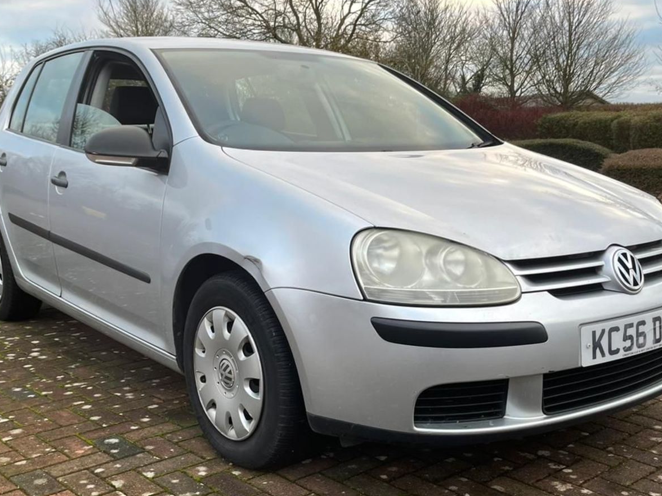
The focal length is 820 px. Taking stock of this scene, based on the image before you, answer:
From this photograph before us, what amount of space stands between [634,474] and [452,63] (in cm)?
3099

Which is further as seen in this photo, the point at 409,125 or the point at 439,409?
the point at 409,125

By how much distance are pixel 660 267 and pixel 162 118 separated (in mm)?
2055

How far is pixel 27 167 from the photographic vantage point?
4.48 meters

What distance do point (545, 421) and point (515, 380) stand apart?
0.18 metres

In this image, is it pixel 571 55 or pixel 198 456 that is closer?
pixel 198 456

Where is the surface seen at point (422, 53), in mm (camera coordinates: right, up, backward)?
(3434, 7255, -30845)

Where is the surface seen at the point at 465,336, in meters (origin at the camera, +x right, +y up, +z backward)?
(0.41, -0.27, -2.46)

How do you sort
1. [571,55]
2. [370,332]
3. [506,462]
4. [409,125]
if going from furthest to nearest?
[571,55]
[409,125]
[506,462]
[370,332]

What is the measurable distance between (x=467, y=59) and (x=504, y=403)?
31172 millimetres

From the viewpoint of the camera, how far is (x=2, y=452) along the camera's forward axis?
3193mm

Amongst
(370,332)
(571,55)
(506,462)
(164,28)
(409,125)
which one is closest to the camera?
(370,332)

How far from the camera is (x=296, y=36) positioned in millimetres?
28868

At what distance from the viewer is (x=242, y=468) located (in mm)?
2993

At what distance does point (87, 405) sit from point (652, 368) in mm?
2415

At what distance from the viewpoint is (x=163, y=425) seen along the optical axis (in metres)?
3.46

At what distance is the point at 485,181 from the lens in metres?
3.12

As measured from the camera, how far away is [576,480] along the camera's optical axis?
2865 mm

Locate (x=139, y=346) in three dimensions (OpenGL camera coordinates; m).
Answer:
(-0.82, -0.43, -3.59)

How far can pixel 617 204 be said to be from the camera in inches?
124

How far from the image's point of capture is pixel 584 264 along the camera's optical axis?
2700 millimetres

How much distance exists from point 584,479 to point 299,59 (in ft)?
7.85

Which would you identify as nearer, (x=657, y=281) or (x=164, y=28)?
(x=657, y=281)
